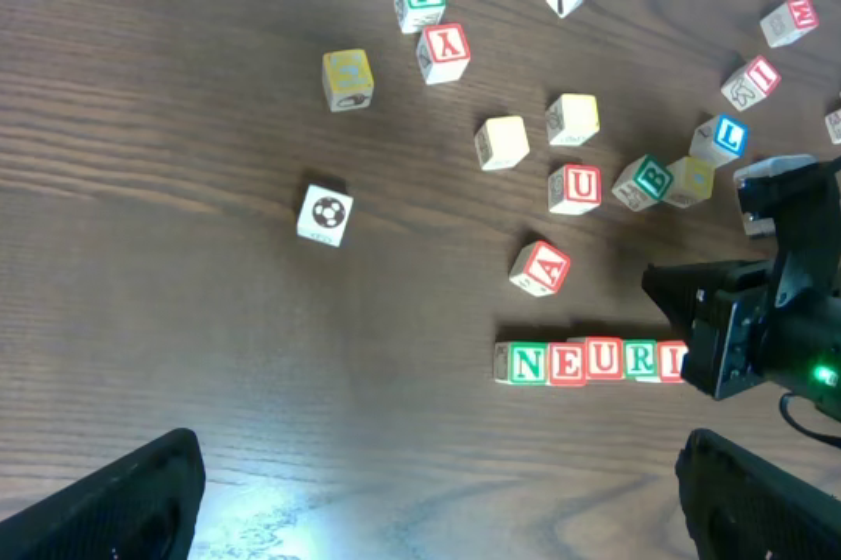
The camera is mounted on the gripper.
[request] Which side of the green-faced cube at [520, 357], left or right in the camera view, faces away from the yellow-faced cube at [348, 78]?
[reply] Right
[request] If you read the photo like a line of English text, does the red-faced cube at [577, 179] come before or after the middle?
[reply] After
[request] If this photo were rotated 180 degrees, which side of the yellow-faced cube at [348, 78] would the green-faced cube at [520, 357] be on: left or right?
[reply] Left
